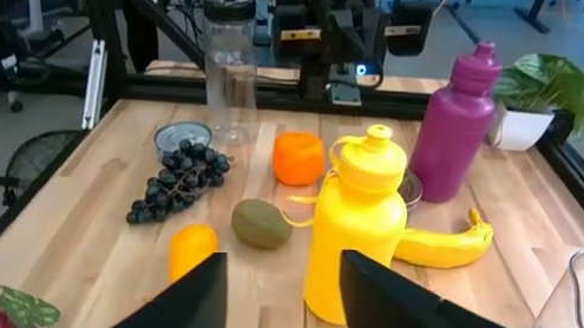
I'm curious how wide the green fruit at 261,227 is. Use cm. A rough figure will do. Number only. 5
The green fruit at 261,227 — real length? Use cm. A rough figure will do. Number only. 7
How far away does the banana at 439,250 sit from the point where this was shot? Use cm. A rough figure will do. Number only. 41
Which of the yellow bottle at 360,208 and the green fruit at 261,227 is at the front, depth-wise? yellow bottle
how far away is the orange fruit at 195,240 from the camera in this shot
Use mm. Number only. 388
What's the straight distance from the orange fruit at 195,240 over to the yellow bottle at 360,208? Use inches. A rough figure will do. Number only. 7
